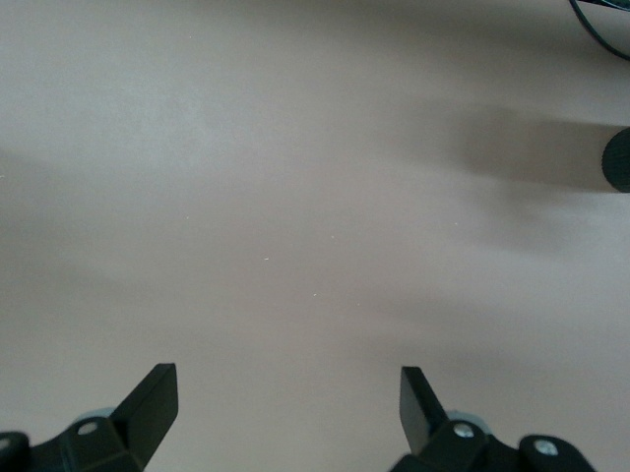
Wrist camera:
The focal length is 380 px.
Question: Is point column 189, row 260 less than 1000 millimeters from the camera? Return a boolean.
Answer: True

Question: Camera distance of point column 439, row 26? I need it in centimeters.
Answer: About 53.0 centimeters from the camera.

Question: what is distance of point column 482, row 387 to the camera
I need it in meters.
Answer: The depth is 0.589 meters.

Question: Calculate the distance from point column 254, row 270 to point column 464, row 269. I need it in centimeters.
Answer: Around 31.3 centimeters.

